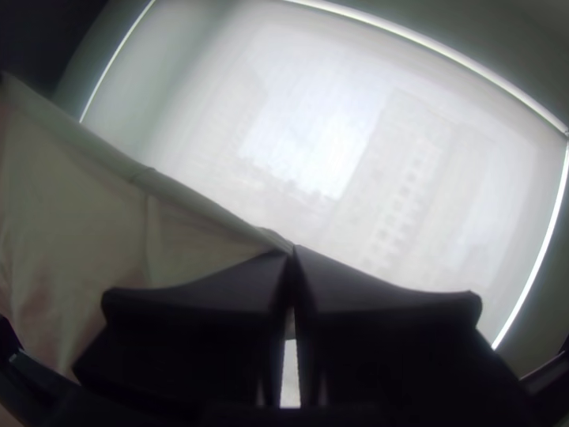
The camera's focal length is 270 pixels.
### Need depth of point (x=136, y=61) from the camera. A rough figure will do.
I'd say 568 millimetres.

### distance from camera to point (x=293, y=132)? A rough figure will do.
Around 498 millimetres.

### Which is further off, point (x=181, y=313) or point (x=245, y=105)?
It would be point (x=245, y=105).

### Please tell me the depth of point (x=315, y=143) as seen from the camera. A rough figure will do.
490 millimetres from the camera.

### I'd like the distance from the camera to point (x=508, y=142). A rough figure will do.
The depth is 402 millimetres.

